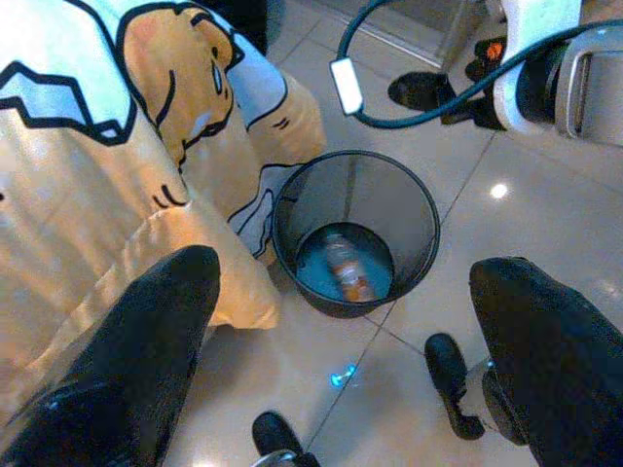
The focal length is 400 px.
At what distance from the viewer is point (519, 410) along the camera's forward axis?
0.271 ft

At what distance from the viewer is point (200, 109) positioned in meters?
0.360

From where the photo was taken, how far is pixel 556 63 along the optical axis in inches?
8.79

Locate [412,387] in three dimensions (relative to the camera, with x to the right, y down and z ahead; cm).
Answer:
(16.9, 26.9, 68.8)

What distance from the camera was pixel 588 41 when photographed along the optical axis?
0.675 ft

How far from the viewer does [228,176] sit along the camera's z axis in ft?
1.451

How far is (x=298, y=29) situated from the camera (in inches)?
40.03

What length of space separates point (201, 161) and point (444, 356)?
0.528 meters

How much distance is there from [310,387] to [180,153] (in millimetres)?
497

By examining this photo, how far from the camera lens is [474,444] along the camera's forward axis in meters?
0.651

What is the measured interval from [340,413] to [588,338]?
67.9 cm

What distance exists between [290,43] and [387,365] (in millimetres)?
797

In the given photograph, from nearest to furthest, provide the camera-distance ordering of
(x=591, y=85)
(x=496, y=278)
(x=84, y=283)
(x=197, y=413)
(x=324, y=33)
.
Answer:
(x=496, y=278) → (x=591, y=85) → (x=84, y=283) → (x=197, y=413) → (x=324, y=33)

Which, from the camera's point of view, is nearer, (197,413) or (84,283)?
(84,283)

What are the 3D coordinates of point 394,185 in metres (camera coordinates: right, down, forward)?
(0.127, -0.076, 0.634)

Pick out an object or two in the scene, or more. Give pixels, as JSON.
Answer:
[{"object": "black mesh waste bin", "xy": [356, 233]}]

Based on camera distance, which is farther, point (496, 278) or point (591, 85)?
point (591, 85)

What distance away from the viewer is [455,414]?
643 millimetres
